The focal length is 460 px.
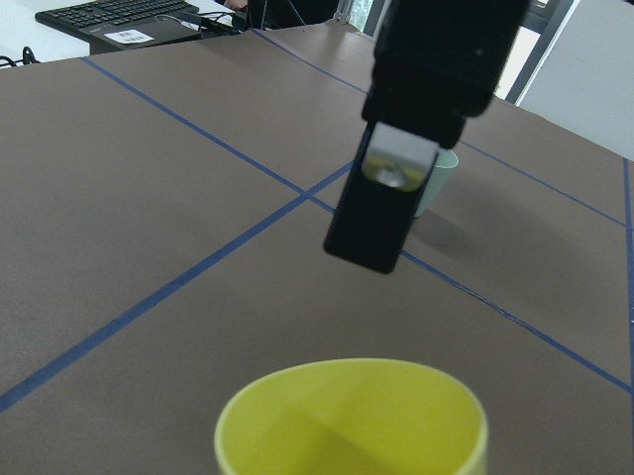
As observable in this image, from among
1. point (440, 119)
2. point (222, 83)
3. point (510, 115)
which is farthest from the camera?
point (510, 115)

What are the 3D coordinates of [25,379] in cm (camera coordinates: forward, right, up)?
(29.1, -18.5, -8.9)

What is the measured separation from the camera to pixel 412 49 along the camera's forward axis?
0.358 ft

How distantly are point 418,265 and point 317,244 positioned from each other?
116 millimetres

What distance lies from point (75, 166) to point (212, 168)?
0.141m

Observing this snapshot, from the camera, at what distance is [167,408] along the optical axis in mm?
304

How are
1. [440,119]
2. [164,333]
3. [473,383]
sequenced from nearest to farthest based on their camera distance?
[440,119] → [164,333] → [473,383]

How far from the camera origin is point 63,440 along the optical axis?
0.271 metres

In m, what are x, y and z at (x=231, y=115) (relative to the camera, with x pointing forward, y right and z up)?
(0.650, -0.121, 0.176)

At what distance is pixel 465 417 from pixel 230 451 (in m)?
0.071

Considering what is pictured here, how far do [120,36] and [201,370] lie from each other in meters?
0.746

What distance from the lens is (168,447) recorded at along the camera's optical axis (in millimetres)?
285

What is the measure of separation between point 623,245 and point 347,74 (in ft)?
1.899

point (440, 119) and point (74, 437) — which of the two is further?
point (74, 437)

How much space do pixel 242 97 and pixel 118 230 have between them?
0.364 meters

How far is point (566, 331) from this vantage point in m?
0.497

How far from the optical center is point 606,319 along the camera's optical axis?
53.7 cm

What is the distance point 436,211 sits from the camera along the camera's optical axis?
2.008 ft

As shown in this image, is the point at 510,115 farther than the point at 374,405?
Yes

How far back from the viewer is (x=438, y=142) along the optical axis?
0.399 ft

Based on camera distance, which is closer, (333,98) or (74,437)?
(74,437)

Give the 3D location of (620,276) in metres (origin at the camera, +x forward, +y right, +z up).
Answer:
(0.626, 0.414, -0.051)

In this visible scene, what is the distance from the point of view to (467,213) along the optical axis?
635mm
